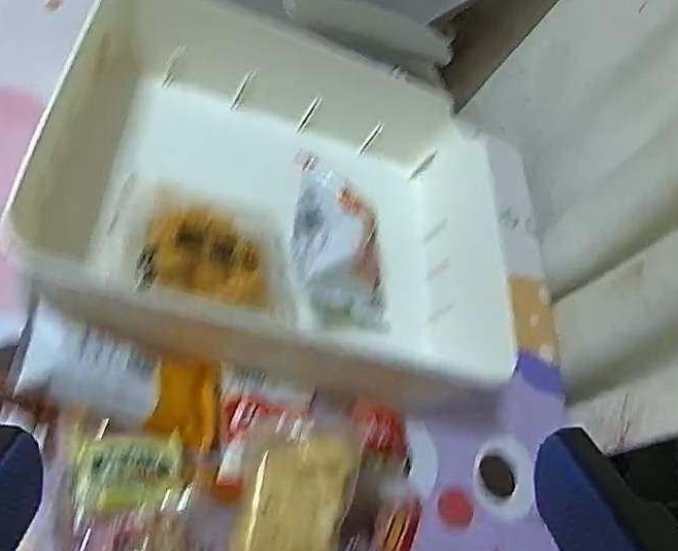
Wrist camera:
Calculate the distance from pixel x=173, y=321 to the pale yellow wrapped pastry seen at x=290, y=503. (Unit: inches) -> approx 4.5 inches
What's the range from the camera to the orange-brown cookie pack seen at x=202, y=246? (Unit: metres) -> Estimated at 0.377 metres.
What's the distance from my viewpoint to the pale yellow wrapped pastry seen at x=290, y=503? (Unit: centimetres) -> The camera is 32.1 centimetres from the pale yellow wrapped pastry seen at x=290, y=503.
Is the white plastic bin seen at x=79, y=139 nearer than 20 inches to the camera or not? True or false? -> true
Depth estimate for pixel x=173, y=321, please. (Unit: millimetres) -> 321 millimetres from the camera.
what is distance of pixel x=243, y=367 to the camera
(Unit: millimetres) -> About 374 millimetres from the camera.
